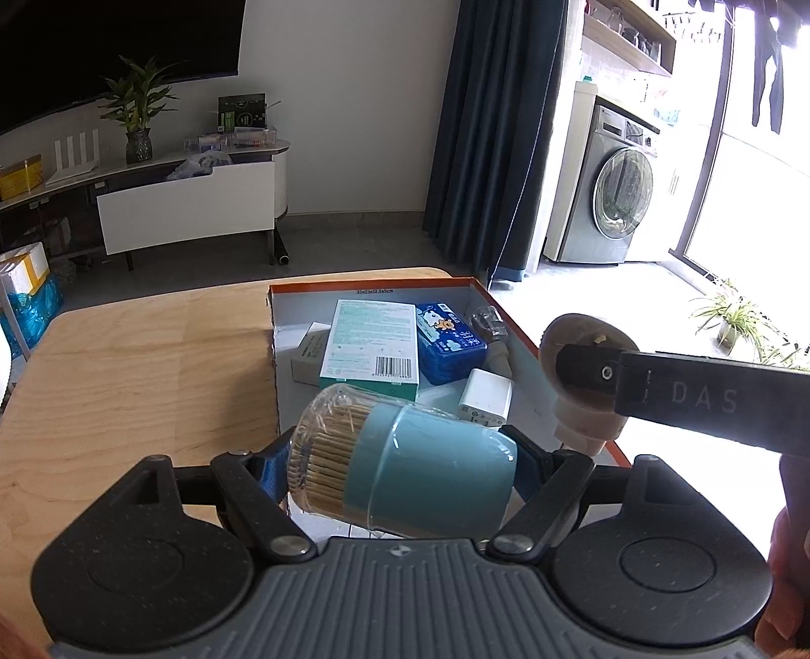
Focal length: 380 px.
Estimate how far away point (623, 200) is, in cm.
149.0
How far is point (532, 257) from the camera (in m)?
1.388
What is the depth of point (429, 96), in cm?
137.0
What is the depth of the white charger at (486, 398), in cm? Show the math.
Physical span ≈ 4.0 cm
Edge pixels: (462, 391), (510, 406)
Span in the image = sqrt((510 - 462)^2 + (406 - 391)^2) = 50 px
Depth = focal length * physical span / span in the image = 380 * 4.0 / 50 = 30.4 cm
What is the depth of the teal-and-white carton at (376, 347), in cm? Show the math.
Physical span ≈ 6.7 cm
Edge pixels: (327, 340), (417, 353)
Span in the image = sqrt((417 - 327)^2 + (353 - 340)^2) = 91 px
Depth = focal length * physical span / span in the image = 380 * 6.7 / 91 = 28.0 cm
